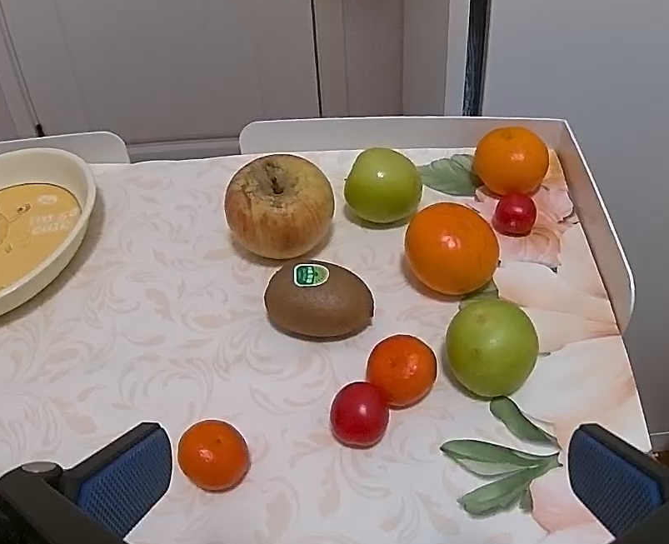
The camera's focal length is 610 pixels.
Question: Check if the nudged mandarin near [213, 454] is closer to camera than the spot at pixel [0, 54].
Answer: yes

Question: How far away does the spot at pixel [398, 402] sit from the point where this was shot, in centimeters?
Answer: around 33.1 cm

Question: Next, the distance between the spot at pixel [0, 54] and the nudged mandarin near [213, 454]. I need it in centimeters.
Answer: around 143.6 cm

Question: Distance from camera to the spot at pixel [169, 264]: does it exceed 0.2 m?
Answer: yes

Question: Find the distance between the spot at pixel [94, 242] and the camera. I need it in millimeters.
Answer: around 458 mm

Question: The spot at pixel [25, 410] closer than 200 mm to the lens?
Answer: no

